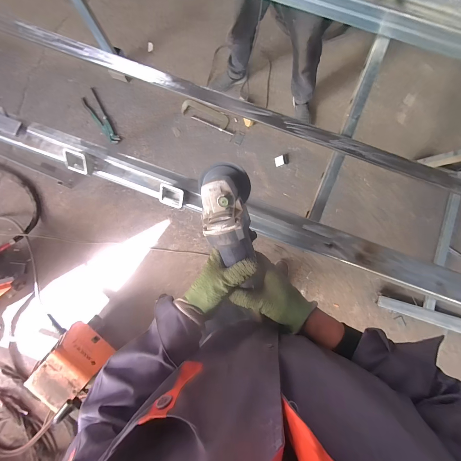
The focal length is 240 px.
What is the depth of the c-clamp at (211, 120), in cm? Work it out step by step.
Endpoints: (181, 108), (234, 132)
Real size ~ 38.7 cm
Size in the image = sqrt((234 - 181)**2 + (132 - 108)**2) = 58 px
Depth = focal length * real size / size in the image = 240 * 38.7 / 58 = 160.1 cm
